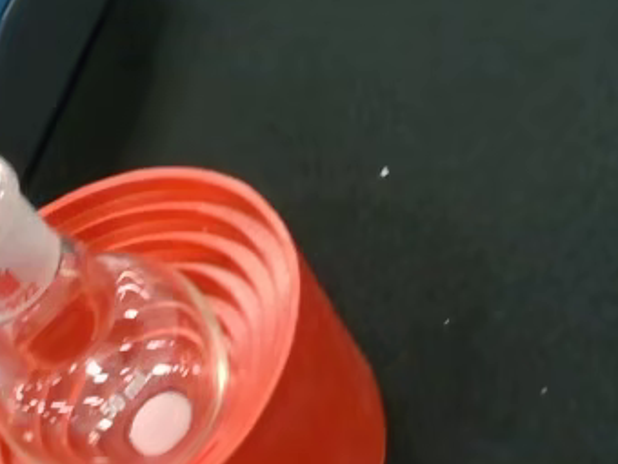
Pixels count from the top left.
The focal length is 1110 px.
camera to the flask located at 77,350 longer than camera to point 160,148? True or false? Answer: false
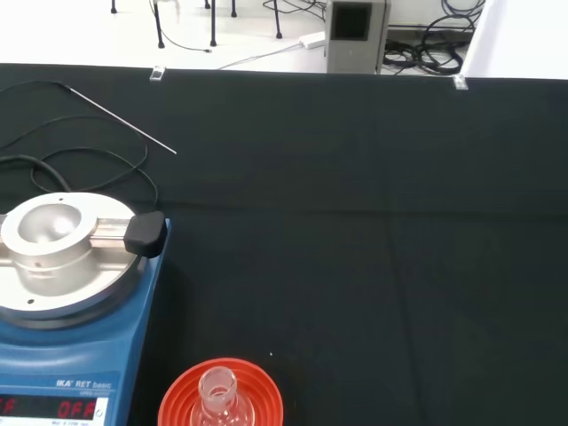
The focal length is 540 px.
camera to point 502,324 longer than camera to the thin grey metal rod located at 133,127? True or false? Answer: false
